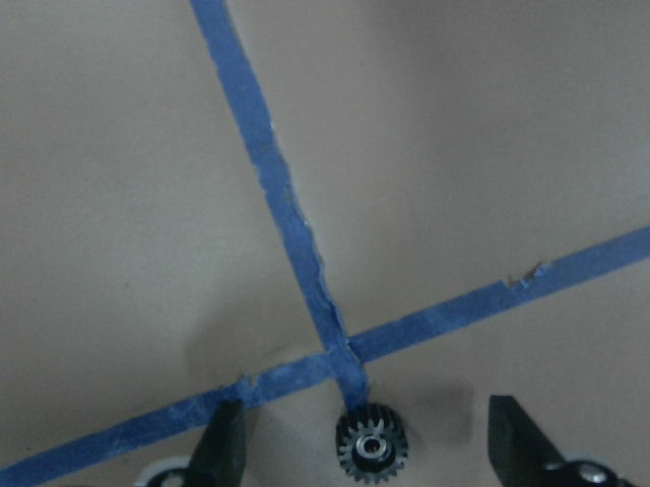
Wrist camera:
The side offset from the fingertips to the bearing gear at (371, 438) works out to 0.1 centimeters right.
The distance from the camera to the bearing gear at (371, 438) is 14.5 centimeters.
